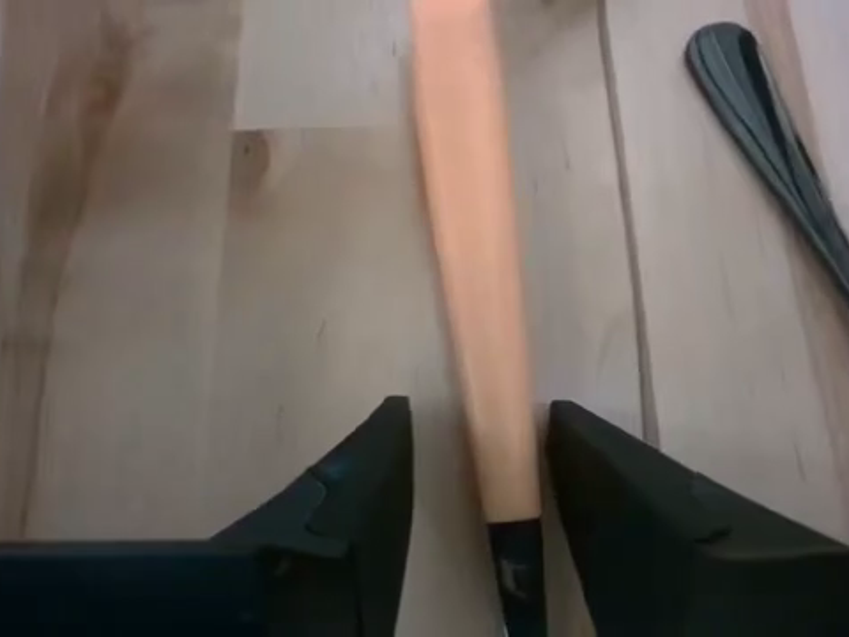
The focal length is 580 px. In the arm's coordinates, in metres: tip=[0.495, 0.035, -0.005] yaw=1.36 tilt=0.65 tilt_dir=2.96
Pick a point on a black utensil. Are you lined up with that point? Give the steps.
Black utensil: pixel (818, 211)
Spot straight below the gripper: (484, 423)
Offset right in the picture ≈ 0.072 m
Offset up in the picture ≈ 0.043 m
Picture right, in the arm's axes = (cos(yaw), sin(yaw)) = (cos(1.36), sin(1.36)) = (0.209, 0.978)
Picture up, in the arm's axes = (-sin(yaw), cos(yaw)) = (-0.978, 0.209)
Move = offset right × picture right + offset up × picture up = 0.072 × (0.209, 0.978) + 0.043 × (-0.978, 0.209) = (-0.027, 0.079) m
New position = tip + move = (0.495, 0.035) + (-0.027, 0.079) = (0.468, 0.114) m
Distance to move = √((-0.027)² + 0.079²) = 0.083 m
Lined up (within 0.02 m)? 0.083 ≥ 0.02, so no
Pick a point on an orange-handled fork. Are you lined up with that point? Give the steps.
Orange-handled fork: pixel (469, 266)
Spot straight below the gripper: (484, 423)
Offset right in the picture ≈ -0.003 m
Offset up in the picture ≈ 0.026 m
Picture right, in the arm's axes = (cos(yaw), sin(yaw)) = (cos(1.36), sin(1.36)) = (0.209, 0.978)
Picture up, in the arm's axes = (-sin(yaw), cos(yaw)) = (-0.978, 0.209)
Move = offset right × picture right + offset up × picture up = -0.003 × (0.209, 0.978) + 0.026 × (-0.978, 0.209) = (-0.026, 0.002) m
New position = tip + move = (0.495, 0.035) + (-0.026, 0.002) = (0.469, 0.037) m
Distance to move = √((-0.026)² + 0.002²) = 0.026 m
Lined up (within 0.02 m)? 0.026 ≥ 0.02, so no
